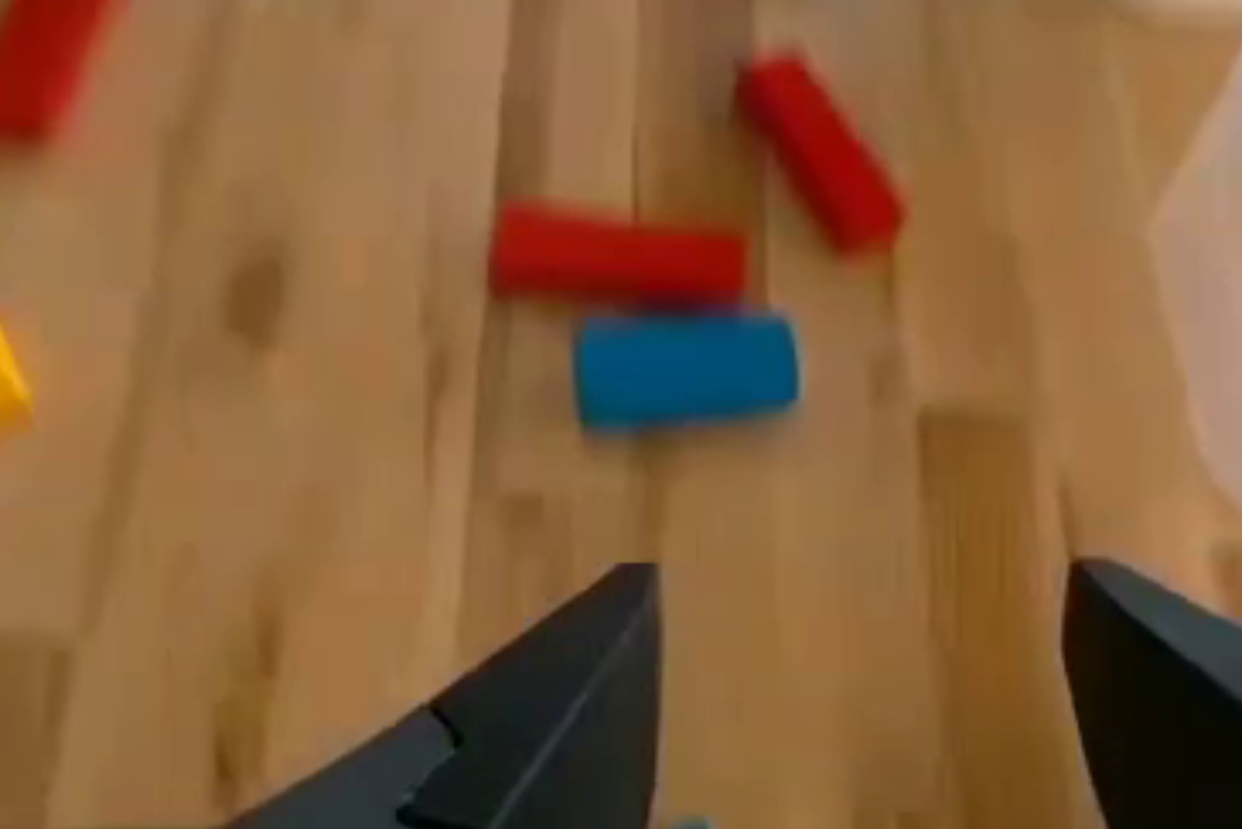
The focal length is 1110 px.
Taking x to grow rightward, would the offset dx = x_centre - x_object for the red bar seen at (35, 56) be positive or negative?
positive
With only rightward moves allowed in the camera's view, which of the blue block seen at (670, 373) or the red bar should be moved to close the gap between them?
the red bar
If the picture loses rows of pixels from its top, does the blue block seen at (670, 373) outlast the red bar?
yes
